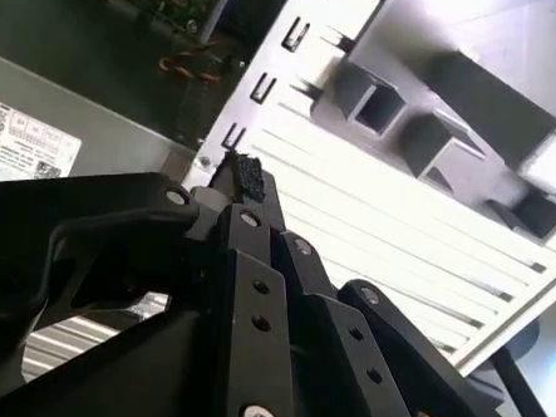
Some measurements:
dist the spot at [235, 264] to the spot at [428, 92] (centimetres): 31.0
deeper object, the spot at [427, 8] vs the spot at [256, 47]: spot at [427, 8]
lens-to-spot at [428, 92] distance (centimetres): 36.6
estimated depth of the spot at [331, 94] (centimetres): 36.4
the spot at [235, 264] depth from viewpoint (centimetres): 9.4
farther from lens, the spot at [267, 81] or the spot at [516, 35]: spot at [516, 35]
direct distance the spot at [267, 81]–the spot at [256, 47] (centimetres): 1.9
